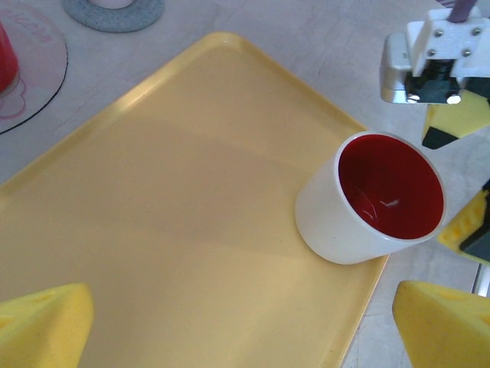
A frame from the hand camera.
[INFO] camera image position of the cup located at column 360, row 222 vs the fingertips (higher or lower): higher
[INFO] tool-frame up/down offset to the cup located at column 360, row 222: down 3.0 centimeters
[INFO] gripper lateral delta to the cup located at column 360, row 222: right 7.3 centimeters
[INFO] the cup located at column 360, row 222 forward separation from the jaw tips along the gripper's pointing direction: 8.8 centimeters
